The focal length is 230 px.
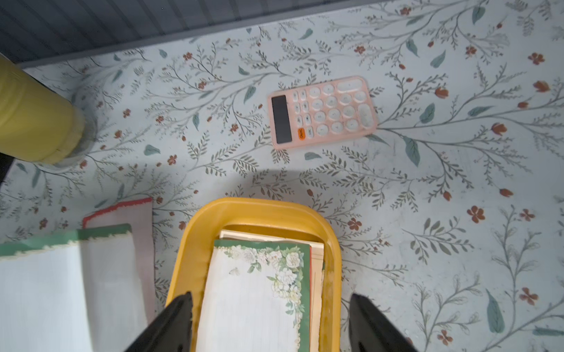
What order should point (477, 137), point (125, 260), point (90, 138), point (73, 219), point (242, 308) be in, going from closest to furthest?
point (125, 260)
point (242, 308)
point (477, 137)
point (73, 219)
point (90, 138)

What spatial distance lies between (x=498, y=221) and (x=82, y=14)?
0.74 metres

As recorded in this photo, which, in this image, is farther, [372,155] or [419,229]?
[372,155]

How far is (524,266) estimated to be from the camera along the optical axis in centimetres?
24.9

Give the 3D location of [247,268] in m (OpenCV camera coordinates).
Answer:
(-0.042, 0.102, 0.275)

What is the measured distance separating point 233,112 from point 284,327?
0.936 ft

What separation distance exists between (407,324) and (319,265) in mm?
104

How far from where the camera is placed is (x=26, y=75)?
1.013 feet

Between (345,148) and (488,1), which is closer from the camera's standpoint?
(345,148)

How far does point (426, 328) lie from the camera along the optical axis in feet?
0.80

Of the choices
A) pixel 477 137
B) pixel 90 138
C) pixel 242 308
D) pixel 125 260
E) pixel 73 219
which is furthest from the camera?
pixel 90 138

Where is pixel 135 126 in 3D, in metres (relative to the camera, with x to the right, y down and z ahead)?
(-0.254, -0.080, 0.396)

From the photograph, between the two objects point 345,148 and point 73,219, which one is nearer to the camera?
point 345,148

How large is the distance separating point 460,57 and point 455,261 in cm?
25.9

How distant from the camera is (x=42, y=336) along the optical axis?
0.17 metres

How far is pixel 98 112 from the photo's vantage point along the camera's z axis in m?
0.42

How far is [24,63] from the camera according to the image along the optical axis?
51.0 cm

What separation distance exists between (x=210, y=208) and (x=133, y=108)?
0.28 metres

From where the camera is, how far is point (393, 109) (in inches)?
12.90

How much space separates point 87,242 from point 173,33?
42.3 centimetres

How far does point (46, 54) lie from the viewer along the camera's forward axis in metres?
0.53

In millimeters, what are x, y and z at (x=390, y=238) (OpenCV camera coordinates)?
(126, 67, 278)

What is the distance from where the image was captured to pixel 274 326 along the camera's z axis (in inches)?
9.93
